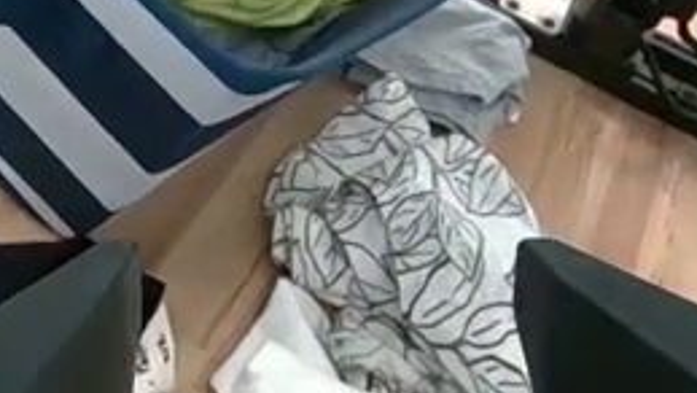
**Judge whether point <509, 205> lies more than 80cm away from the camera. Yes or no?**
no

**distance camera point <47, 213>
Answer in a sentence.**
The camera sees point <47, 213> at a depth of 47.2cm.

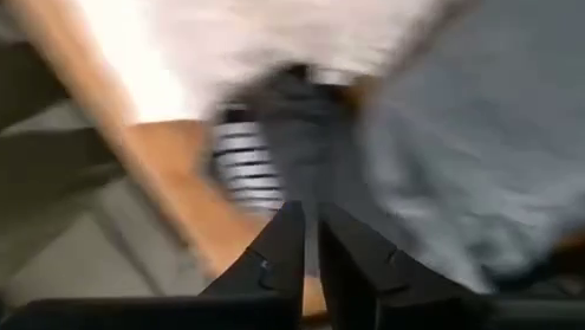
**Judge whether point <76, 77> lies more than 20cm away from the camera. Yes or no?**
yes

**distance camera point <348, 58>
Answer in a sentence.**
The camera sees point <348, 58> at a depth of 19.8cm.

